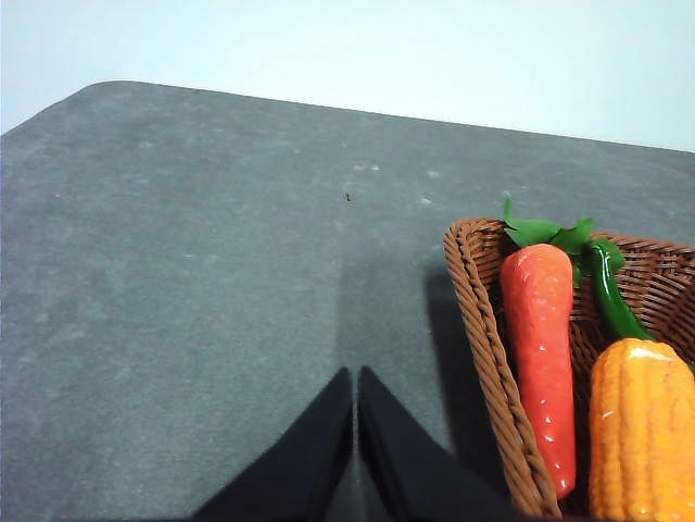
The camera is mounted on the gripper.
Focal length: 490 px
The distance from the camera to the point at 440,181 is 54.4 centimetres.
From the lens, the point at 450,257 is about 29.1 centimetres away.
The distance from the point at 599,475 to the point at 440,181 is 38.6 centimetres.
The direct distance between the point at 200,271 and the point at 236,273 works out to 2.5 centimetres.
